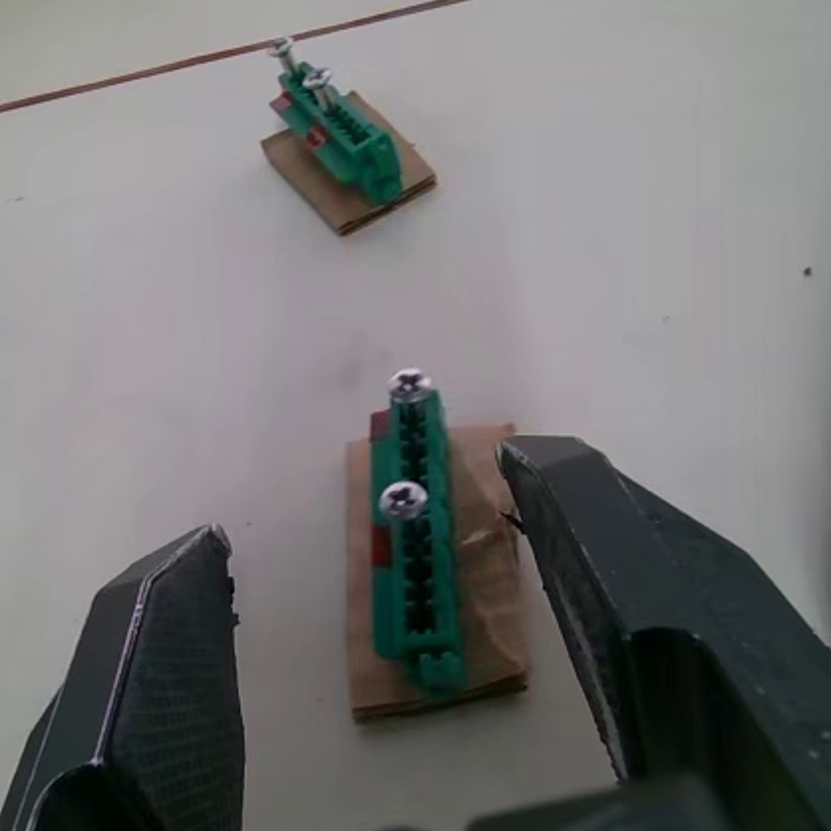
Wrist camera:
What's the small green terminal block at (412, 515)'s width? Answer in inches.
approx. 0.4 in
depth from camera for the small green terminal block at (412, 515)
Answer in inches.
approx. 4.0 in
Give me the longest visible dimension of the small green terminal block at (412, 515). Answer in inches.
approx. 1.7 in
